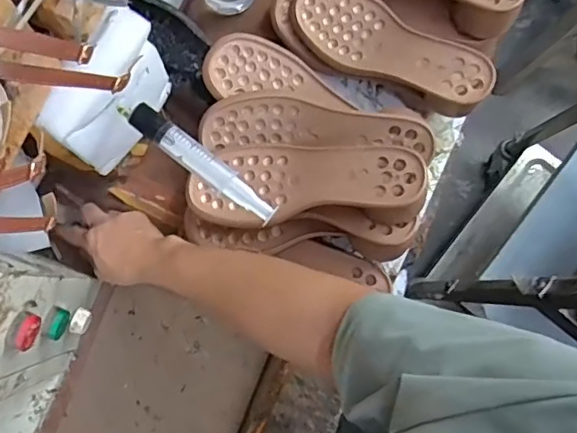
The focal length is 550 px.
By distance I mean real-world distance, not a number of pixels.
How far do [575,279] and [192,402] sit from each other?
427mm

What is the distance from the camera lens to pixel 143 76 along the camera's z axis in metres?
0.424

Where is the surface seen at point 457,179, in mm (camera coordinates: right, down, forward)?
(417, -95, 1419)

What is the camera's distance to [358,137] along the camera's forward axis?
583 mm

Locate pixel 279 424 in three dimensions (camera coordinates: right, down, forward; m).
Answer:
(-0.012, 0.228, 0.627)

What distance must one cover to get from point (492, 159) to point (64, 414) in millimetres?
1086

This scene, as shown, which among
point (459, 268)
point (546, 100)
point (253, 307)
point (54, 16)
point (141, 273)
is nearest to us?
point (54, 16)

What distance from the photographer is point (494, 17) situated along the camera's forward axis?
0.620 meters

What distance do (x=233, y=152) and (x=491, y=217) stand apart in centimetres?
76.6

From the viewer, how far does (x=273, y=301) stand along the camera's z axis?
468 mm

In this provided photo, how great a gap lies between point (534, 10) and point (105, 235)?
1.362m

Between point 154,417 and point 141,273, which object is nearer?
point 141,273

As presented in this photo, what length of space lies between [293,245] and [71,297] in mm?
245

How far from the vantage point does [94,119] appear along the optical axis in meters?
0.390

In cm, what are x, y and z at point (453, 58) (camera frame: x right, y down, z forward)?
(17.8, -17.3, 61.0)

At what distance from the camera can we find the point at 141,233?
0.576 meters

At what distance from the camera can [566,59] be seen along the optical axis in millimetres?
1356

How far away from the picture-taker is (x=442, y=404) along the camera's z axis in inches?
10.40

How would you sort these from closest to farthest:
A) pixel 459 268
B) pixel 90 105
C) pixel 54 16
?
pixel 54 16 < pixel 90 105 < pixel 459 268

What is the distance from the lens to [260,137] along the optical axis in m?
0.604

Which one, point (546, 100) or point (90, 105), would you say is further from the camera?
point (546, 100)

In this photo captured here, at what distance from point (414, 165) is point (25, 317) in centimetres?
36.4

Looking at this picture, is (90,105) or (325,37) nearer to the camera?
(90,105)
